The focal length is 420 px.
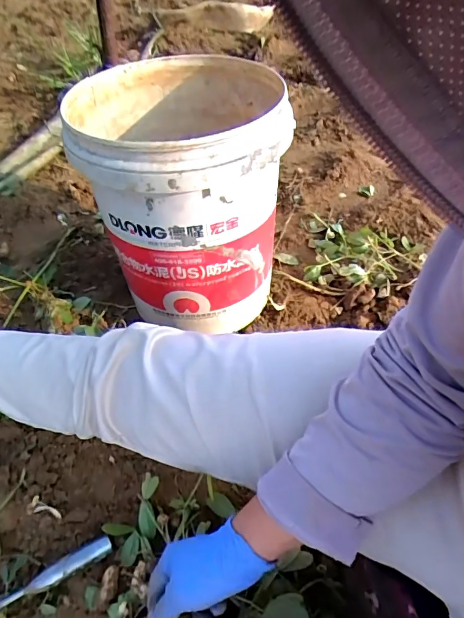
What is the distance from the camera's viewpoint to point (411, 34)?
0.291 ft

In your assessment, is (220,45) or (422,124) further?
(220,45)

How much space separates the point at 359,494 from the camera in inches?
12.74

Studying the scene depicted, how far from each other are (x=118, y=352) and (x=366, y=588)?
359mm

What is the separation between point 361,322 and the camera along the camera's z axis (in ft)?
2.495

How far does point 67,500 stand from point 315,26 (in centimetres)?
61.1

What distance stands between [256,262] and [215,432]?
326 mm

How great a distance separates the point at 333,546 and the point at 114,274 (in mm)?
644

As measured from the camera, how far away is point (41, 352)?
1.668 ft

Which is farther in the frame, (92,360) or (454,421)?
(92,360)

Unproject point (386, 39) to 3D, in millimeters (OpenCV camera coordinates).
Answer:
(33, -57, 89)

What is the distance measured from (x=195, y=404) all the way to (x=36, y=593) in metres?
0.307

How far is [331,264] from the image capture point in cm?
83.3

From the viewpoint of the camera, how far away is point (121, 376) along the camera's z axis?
0.436m

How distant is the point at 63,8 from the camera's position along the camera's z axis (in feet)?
5.239

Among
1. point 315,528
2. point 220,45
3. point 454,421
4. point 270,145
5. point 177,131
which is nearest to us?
point 454,421

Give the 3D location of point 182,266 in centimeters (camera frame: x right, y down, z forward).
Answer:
(-7.2, -6.1, 60.9)

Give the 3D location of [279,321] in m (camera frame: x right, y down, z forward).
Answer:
(0.088, 0.023, 0.782)

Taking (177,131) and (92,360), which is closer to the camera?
(92,360)

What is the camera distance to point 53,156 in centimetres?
101.5

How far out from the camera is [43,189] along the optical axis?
3.116 ft

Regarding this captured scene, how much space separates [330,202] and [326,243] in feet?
0.513

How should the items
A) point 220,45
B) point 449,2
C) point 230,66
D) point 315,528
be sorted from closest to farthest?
1. point 449,2
2. point 315,528
3. point 230,66
4. point 220,45
